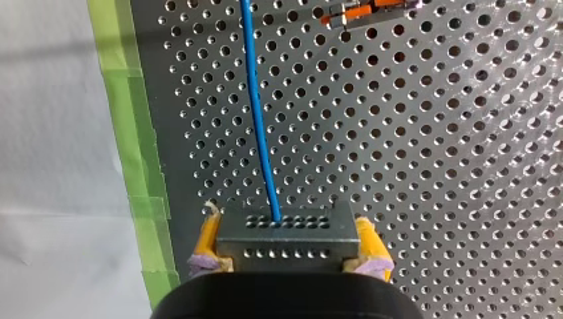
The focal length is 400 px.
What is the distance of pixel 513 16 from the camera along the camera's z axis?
0.948ft

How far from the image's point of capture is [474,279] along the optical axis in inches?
14.72

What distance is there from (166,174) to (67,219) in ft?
0.493

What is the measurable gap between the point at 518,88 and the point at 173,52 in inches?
11.03

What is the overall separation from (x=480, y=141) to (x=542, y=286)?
154 mm

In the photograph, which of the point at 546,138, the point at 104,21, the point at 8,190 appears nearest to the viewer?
the point at 546,138

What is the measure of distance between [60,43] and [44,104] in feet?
0.226

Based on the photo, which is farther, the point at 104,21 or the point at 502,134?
the point at 104,21

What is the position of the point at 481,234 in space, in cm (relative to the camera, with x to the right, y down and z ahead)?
(17.6, 5.7, 35.6)

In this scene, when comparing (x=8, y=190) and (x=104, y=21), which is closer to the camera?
(x=104, y=21)

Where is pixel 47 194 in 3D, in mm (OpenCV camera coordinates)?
(-264, 27, 448)

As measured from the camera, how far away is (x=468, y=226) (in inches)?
13.99

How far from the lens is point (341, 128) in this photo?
1.126ft

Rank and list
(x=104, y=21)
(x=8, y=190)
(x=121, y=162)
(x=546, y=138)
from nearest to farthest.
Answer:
1. (x=546, y=138)
2. (x=104, y=21)
3. (x=121, y=162)
4. (x=8, y=190)

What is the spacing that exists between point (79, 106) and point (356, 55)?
26.8cm

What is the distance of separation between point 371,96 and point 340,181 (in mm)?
81

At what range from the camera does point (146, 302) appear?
18.41 inches

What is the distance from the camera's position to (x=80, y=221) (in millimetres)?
447

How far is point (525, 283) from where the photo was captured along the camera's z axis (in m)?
0.366

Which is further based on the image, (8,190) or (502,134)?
(8,190)

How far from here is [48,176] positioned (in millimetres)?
437

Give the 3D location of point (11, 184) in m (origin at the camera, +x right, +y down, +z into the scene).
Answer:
(-0.311, 0.015, 0.459)

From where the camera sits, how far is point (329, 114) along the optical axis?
0.344m
